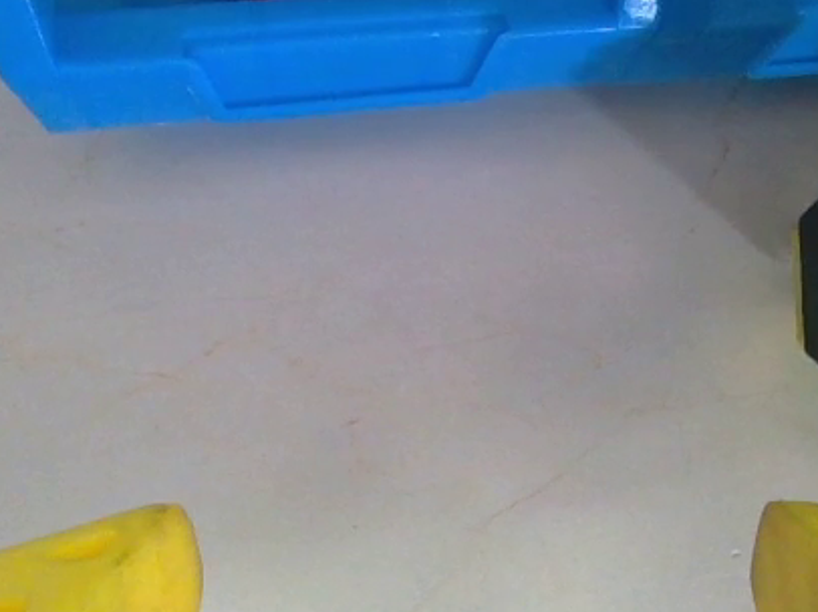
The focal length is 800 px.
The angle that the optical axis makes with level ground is 78 degrees.
